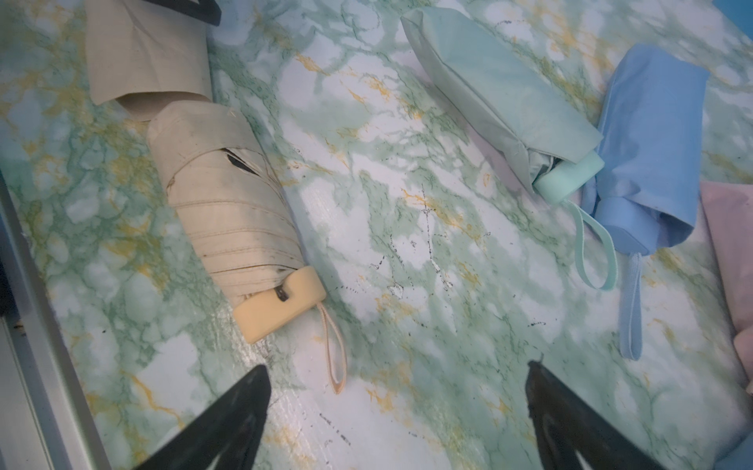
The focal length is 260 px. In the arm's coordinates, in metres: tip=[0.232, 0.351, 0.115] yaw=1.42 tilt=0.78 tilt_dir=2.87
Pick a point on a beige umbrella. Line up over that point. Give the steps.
Beige umbrella: pixel (232, 212)
Where the gripper would land: (375, 349)
Offset right in the image ≈ -0.093 m
Offset up in the image ≈ 0.077 m
Image right, in the arm's axes = (cos(yaw), sin(yaw)) = (cos(1.42), sin(1.42)) = (0.150, 0.989)
Image up, in the arm's axes = (-sin(yaw), cos(yaw)) = (-0.989, 0.150)
Move = offset right × image right + offset up × image up = -0.093 × (0.150, 0.989) + 0.077 × (-0.989, 0.150) = (-0.090, -0.080) m
Goal = tip + move = (0.232, 0.351) + (-0.090, -0.080) = (0.142, 0.271) m
Distance to move = √((-0.090)² + (-0.080)²) = 0.120 m
Lined up to begin with (within 0.02 m)? 0.120 ≥ 0.02, so no
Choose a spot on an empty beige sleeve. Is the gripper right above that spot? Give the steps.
Empty beige sleeve: pixel (146, 61)
Where the gripper would land: (375, 349)
Offset right in the image ≈ -0.178 m
Offset up in the image ≈ 0.188 m
Image right, in the arm's axes = (cos(yaw), sin(yaw)) = (cos(1.42), sin(1.42)) = (0.150, 0.989)
Image up, in the arm's axes = (-sin(yaw), cos(yaw)) = (-0.989, 0.150)
Move = offset right × image right + offset up × image up = -0.178 × (0.150, 0.989) + 0.188 × (-0.989, 0.150) = (-0.213, -0.148) m
Goal = tip + move = (0.232, 0.351) + (-0.213, -0.148) = (0.019, 0.203) m
Distance to move = √((-0.213)² + (-0.148)²) = 0.259 m
Lined up (within 0.02 m)? 0.259 ≥ 0.02, so no
